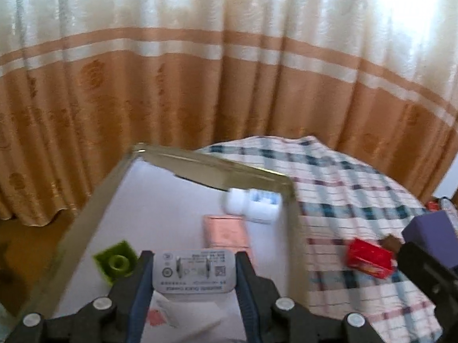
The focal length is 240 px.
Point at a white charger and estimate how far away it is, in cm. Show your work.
Position in the image: (193, 272)
Edge pixels: (152, 273), (235, 270)
Size in pixels = √((235 - 152)² + (273 - 270)²) = 83 px
Physical size ≈ 3.7 cm
Distance from the camera = focal length · physical size / size in pixels = 240 · 3.7 / 83 = 10.7 cm
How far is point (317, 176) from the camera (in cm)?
34.5
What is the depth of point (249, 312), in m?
0.081
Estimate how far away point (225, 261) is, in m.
0.108
